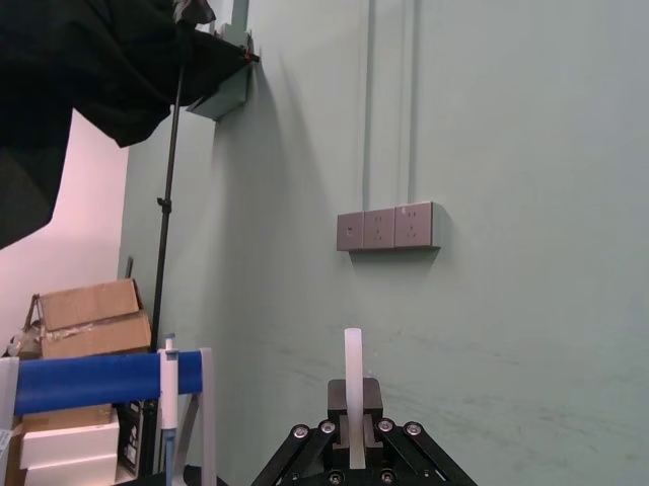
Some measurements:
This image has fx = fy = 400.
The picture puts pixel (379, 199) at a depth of 90 cm.
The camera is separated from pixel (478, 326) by 71 cm.
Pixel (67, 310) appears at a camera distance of 159 cm.
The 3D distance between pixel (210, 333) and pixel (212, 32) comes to 106 cm.
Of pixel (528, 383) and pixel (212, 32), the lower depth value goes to pixel (528, 383).
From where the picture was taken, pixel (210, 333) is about 146 cm away.
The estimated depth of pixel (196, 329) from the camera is 155 cm.
